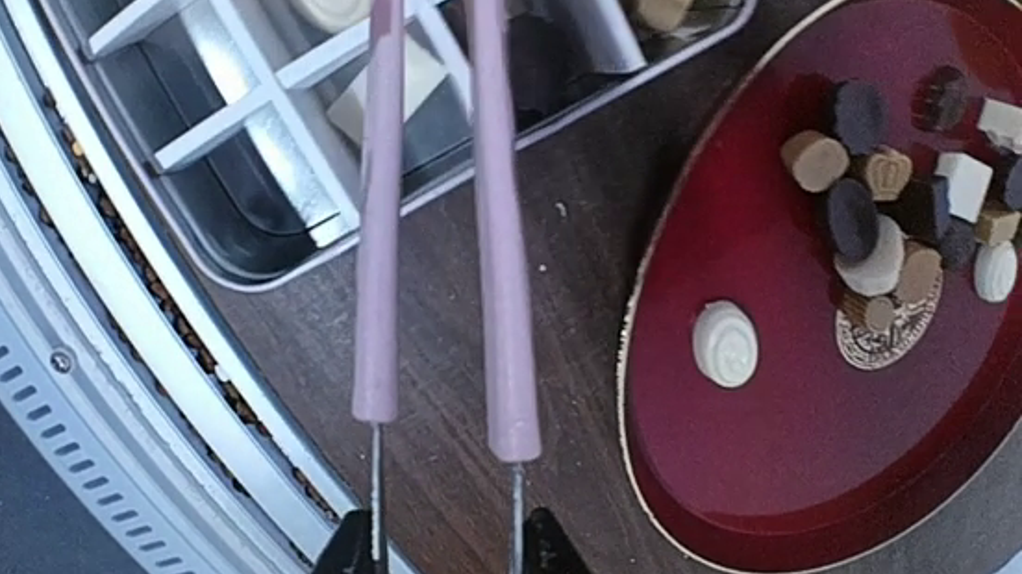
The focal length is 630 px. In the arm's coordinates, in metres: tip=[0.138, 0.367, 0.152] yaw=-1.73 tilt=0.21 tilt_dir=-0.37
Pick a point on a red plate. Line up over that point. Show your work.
Red plate: pixel (785, 473)
Spot straight below the gripper: (429, 266)
Gap right in the picture ≈ 0.178 m
Gap up in the picture ≈ -0.122 m
Picture right, in the arm's axes = (cos(yaw), sin(yaw)) = (cos(-1.73), sin(-1.73)) = (-0.159, -0.987)
Picture up, in the arm's axes = (-sin(yaw), cos(yaw)) = (0.987, -0.159)
Move = gap right × picture right + gap up × picture up = 0.178 × (-0.159, -0.987) + (-0.122) × (0.987, -0.159) = (-0.149, -0.156) m
Goal = tip + move = (0.138, 0.367) + (-0.149, -0.156) = (-0.011, 0.211) m
Distance to move = √((-0.149)² + (-0.156)²) = 0.216 m
Lined up before the move (within 0.02 m)? 0.216 ≥ 0.02, so no
